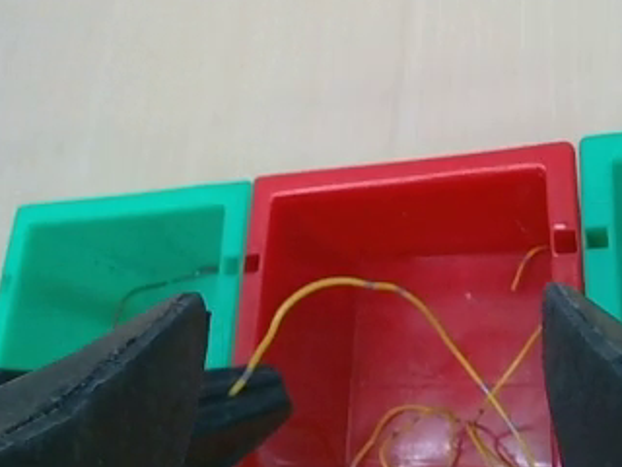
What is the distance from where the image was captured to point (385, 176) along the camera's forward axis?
10.55 inches

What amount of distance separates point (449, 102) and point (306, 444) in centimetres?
16.9

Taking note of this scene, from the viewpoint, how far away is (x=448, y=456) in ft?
0.99

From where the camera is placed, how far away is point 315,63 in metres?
0.40

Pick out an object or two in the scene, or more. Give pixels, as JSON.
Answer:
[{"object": "thin dark strand", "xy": [166, 283]}]

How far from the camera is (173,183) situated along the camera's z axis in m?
0.42

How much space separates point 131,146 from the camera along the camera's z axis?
444 mm

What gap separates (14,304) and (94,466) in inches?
10.07

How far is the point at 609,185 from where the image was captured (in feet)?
0.75

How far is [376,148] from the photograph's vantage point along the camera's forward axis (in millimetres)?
367

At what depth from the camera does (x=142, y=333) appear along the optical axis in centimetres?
12.3

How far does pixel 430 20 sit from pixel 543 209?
0.15m

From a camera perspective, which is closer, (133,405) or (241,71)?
(133,405)

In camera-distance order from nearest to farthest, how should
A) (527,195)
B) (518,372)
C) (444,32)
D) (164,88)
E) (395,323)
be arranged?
(527,195) < (518,372) < (395,323) < (444,32) < (164,88)

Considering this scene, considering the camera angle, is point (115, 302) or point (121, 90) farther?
point (121, 90)

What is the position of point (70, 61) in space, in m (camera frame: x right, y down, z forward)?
(-0.149, -0.108, 0.495)

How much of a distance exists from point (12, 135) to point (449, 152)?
28.8 cm

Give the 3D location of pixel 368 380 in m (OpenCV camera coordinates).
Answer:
(0.025, 0.062, 0.327)
